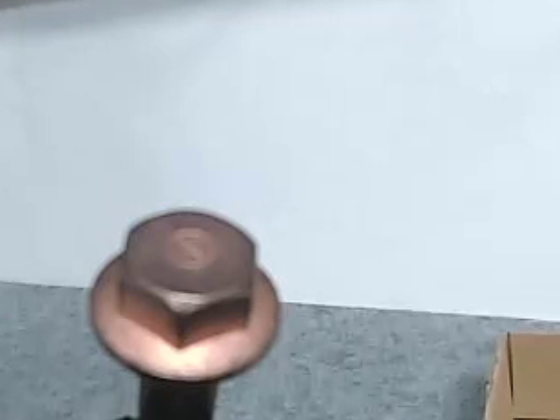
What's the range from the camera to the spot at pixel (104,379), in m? 0.520 m
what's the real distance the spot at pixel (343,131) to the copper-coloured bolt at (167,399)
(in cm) 42.6 cm
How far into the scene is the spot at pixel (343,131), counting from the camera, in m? 0.516 m
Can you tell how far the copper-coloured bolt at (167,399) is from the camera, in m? 0.100 m
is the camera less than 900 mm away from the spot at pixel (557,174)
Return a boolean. true
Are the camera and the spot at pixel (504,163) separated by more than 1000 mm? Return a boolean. false
